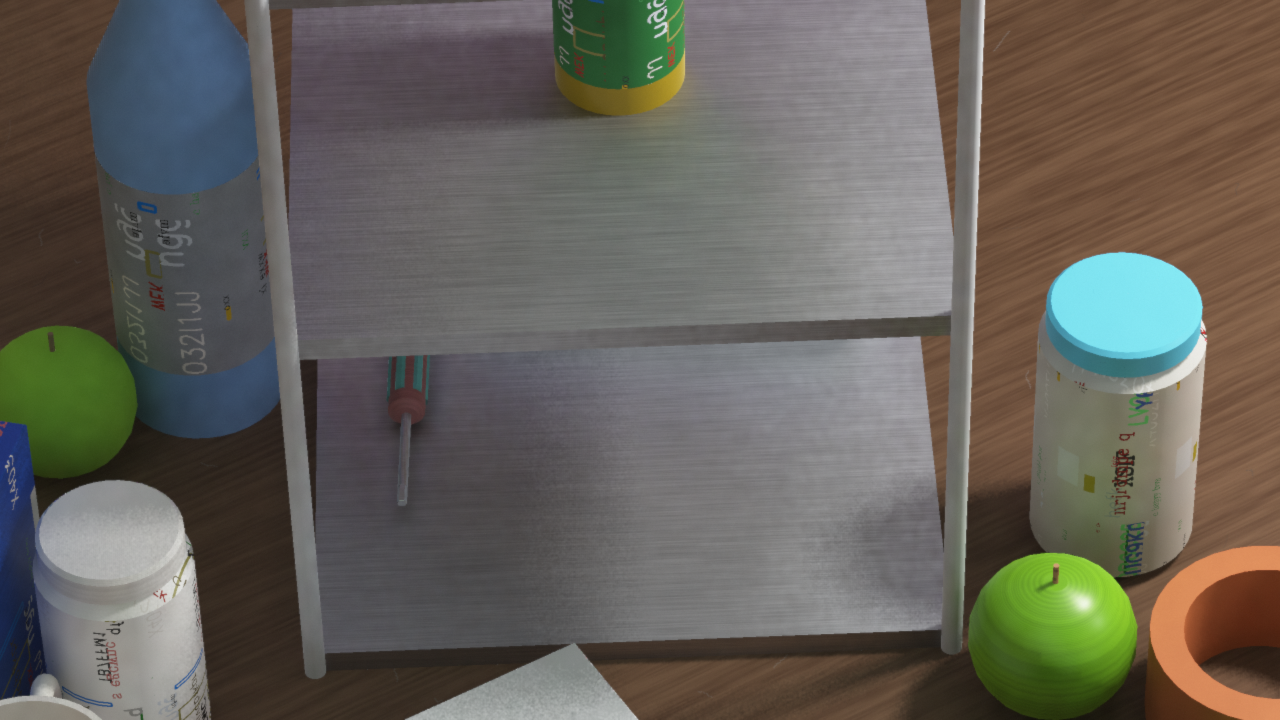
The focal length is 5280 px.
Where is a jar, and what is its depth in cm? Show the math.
Position in the image: (1118, 413)
Edges: (1104, 569), (1128, 253)
Span in the image = sqrt((1128 - 1104)**2 + (569 - 253)**2) = 317 px
True span ~ 14.5 cm
Distance from the camera = focal length * true span / span in the image = 5280 * 14.5 / 317 = 241.5 cm
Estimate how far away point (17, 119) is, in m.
2.58
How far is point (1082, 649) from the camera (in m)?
2.24
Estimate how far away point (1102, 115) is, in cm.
257.1
